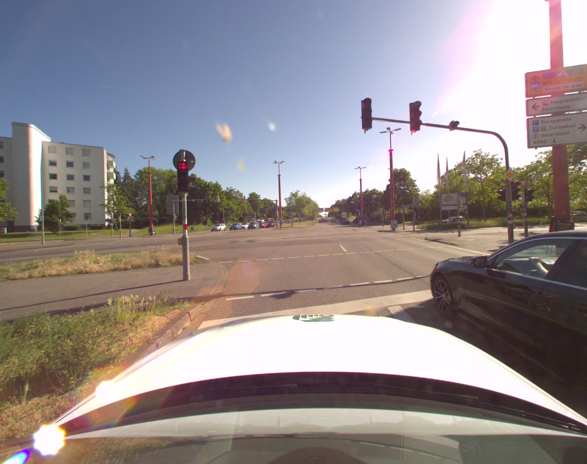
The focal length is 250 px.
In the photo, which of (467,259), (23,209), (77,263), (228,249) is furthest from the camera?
(23,209)

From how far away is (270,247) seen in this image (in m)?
14.8

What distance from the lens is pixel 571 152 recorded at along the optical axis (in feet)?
70.4

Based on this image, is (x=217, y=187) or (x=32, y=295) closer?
(x=32, y=295)

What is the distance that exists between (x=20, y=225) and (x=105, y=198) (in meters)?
14.3

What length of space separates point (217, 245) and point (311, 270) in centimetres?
1043

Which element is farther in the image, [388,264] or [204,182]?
[204,182]

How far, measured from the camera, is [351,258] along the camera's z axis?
990 centimetres

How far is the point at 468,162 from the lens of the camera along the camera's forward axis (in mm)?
35195

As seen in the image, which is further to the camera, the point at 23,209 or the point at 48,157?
the point at 48,157

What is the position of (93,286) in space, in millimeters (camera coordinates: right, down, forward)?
(-5075, 1367, 6914)

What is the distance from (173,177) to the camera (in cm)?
8066

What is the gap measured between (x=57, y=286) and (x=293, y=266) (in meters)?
6.44

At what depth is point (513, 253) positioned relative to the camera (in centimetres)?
264

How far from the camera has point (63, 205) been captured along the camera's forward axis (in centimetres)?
5666

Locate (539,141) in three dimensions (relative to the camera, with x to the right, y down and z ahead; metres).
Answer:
(9.40, -3.38, 8.83)

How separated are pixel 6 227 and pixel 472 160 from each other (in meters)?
84.6

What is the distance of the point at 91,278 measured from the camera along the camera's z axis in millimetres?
8094

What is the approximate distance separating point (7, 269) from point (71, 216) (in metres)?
47.8

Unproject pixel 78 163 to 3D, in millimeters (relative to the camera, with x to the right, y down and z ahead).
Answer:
(-46400, -14728, 57463)

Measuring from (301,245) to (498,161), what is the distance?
33183 mm

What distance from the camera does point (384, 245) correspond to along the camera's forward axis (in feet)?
47.8

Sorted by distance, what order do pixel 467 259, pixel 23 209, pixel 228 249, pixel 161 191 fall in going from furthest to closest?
pixel 161 191, pixel 23 209, pixel 228 249, pixel 467 259
